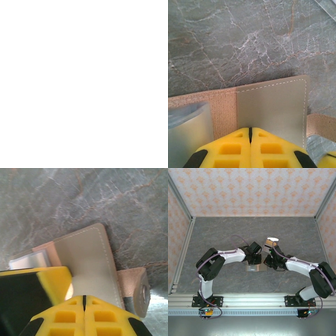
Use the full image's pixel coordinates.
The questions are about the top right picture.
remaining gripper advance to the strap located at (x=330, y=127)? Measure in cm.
About 1.2 centimetres, forward only.

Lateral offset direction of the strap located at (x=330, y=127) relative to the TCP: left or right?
Easy: right.

